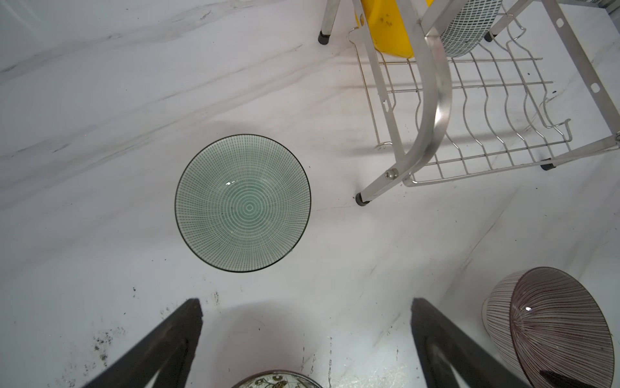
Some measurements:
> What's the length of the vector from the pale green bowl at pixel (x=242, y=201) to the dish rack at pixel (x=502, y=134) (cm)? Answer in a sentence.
The real-world distance between the pale green bowl at pixel (x=242, y=201) and the dish rack at pixel (x=502, y=134) is approximately 39.5 cm.
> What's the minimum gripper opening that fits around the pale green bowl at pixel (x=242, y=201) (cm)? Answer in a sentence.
To fit around the pale green bowl at pixel (x=242, y=201), the fingers should spread 11.3 cm.
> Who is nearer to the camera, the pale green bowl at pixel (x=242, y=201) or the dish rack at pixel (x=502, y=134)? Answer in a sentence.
Of the dish rack at pixel (x=502, y=134) and the pale green bowl at pixel (x=242, y=201), the one nearer the lens is the pale green bowl.
